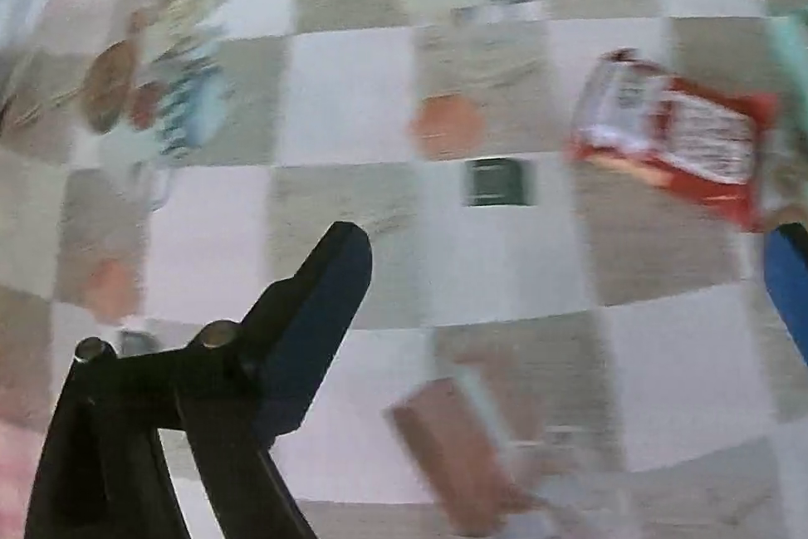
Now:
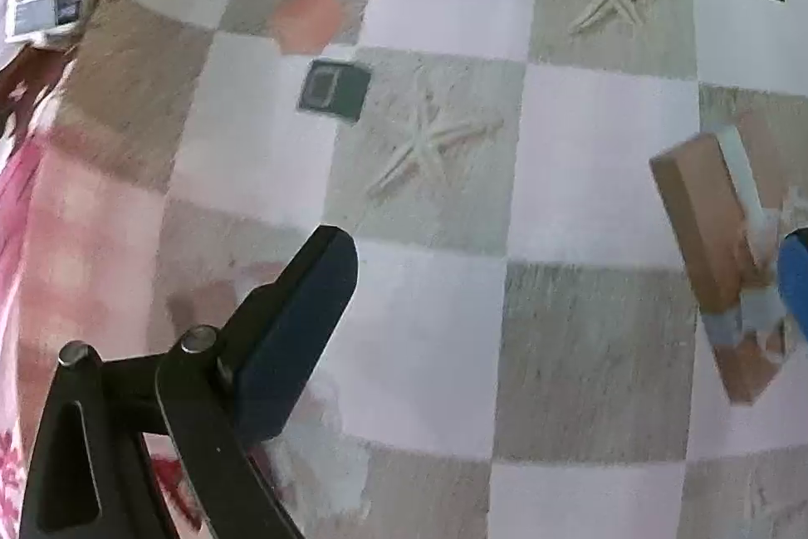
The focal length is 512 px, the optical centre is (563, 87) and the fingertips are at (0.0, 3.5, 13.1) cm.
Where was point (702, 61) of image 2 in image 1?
[431, 303]
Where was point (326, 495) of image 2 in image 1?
out of view
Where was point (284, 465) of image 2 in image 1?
out of view
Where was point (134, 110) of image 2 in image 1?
[14, 372]
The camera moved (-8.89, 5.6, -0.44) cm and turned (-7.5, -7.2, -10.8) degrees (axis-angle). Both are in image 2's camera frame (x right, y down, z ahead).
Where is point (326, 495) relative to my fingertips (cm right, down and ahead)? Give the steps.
In image 1: out of view, so can't triangulate
Depth: about 11.2 cm
Right of the camera: about -7.7 cm
Down from the camera: about 13.2 cm
Offset = (right, down, depth) - fingertips = (-7.7, 13.2, 11.2) - (0.0, 3.5, 13.1) = (-7.7, 9.7, -1.9) cm
If I closed now, would that point be between the fingertips? no
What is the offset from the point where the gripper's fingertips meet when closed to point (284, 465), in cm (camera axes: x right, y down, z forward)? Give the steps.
In image 1: out of view, so can't triangulate
Depth: about 11.4 cm
Right of the camera: about -9.1 cm
Down from the camera: about 12.4 cm
Offset = (right, down, depth) - fingertips = (-9.1, 12.4, 11.4) - (0.0, 3.5, 13.1) = (-9.1, 8.9, -1.7) cm
If I closed now, would that point be between the fingertips? no
